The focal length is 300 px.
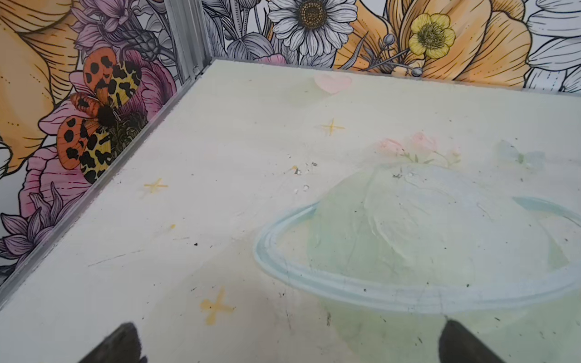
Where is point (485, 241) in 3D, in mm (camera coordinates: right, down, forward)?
(158, 45, 248)

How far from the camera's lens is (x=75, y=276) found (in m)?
0.242

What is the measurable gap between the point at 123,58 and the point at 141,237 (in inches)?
9.55

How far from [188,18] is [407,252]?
1.471 feet

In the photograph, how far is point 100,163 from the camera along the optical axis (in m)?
0.378

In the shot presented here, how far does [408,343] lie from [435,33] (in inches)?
14.65

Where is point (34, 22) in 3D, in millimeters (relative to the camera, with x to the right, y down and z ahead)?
(-234, -137, 277)

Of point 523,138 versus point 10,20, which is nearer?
point 10,20

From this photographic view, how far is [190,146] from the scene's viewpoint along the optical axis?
343 millimetres

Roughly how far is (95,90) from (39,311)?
23.1 centimetres

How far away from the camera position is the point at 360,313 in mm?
214

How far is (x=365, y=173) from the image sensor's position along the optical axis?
1.004 ft

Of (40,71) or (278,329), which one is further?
(40,71)

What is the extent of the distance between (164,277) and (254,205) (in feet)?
0.299

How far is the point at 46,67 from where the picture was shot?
295 mm

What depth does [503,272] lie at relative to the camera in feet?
0.750

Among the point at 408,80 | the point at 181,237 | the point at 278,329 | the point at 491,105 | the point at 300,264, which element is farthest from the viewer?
the point at 408,80

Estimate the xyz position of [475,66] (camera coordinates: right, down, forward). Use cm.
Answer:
(25.8, -15.2, 41.8)

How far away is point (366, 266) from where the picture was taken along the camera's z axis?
9.32 inches

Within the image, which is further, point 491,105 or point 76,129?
point 491,105

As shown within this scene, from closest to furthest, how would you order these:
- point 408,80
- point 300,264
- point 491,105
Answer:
point 300,264
point 491,105
point 408,80

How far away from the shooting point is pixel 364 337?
204 millimetres

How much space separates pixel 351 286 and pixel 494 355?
152 millimetres
